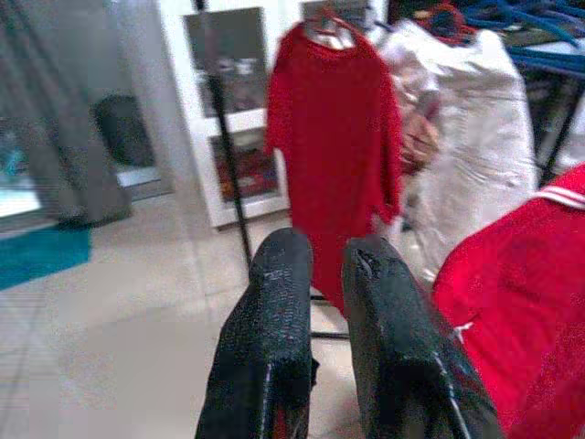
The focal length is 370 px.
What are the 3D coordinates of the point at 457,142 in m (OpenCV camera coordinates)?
(0.301, -0.144, 0.686)

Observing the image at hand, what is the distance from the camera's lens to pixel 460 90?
64.6 cm

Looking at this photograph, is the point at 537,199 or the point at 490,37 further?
the point at 490,37

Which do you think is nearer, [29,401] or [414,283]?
[414,283]

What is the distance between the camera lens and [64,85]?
1208 mm

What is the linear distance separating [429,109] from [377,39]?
16.5 centimetres

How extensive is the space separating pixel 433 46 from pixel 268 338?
0.731 meters

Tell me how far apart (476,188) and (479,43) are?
0.245m

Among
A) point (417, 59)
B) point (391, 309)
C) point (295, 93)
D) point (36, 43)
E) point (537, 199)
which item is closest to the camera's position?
point (391, 309)

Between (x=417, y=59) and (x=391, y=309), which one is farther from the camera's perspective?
(x=417, y=59)

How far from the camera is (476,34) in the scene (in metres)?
0.621

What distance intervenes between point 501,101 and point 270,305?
0.678 meters

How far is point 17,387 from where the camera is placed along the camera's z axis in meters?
0.982

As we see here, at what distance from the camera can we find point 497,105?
61.5 cm

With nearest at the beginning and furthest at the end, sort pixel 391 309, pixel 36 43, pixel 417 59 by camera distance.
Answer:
pixel 391 309 < pixel 417 59 < pixel 36 43

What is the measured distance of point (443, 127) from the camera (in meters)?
0.692

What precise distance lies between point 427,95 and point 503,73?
13.1 centimetres

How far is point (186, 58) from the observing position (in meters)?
1.078

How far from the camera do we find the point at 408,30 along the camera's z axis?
2.243 ft

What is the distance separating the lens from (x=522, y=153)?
61.8cm

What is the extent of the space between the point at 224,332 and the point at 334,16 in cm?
67.9

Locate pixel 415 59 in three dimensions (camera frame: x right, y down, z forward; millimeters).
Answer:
(193, -257, 593)

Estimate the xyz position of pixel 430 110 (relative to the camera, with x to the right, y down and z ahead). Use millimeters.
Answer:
(215, -174, 587)
